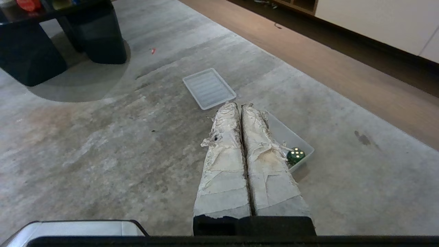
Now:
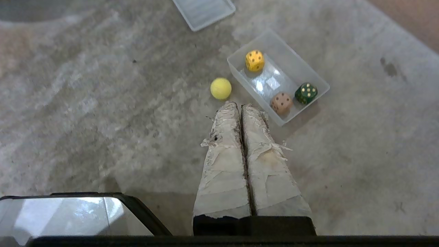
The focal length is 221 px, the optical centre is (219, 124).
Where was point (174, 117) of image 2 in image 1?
[182, 176]
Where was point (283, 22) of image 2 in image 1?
[273, 105]
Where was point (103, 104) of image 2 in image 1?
[122, 163]
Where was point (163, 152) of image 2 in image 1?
[170, 206]
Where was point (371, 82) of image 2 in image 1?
[350, 149]
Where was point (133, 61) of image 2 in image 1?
[152, 131]
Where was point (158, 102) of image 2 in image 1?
[170, 162]
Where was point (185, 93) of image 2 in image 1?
[193, 156]
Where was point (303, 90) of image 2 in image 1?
[292, 152]
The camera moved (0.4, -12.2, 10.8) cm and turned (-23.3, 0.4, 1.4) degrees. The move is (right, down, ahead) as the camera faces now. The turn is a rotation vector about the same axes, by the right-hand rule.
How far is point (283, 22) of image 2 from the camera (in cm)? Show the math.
Same point in image 1: (273, 105)
Lens distortion: small
Without the rotation = (273, 105) rotated by (23.3, -0.4, -1.4) degrees = (277, 4)
Parallax in y = 4 − 22 = -18 px
Pixels from centre = 4 − 124 = -120 px
Depth = (focal length × move down − pixels from centre × move ahead) / parallax = (221 × (-12.2) − (-120) × 10.8) / (-18) = (-2696.2 − (-1296)) / (-18) = -1400.2 / (-18) = 77.8 cm
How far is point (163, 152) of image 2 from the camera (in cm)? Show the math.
Same point in image 1: (170, 206)
Lens distortion: small
Without the rotation = (170, 206) rotated by (23.3, -0.4, -1.4) degrees = (172, 114)
Parallax in y = 114 − 152 = -38 px
Pixels from centre = 114 − 124 = -10 px
Depth = (focal length × move down − pixels from centre × move ahead) / parallax = (221 × (-12.2) − (-10) × 10.8) / (-38) = (-2696.2 − (-108)) / (-38) = -2588.2 / (-38) = 68.1 cm
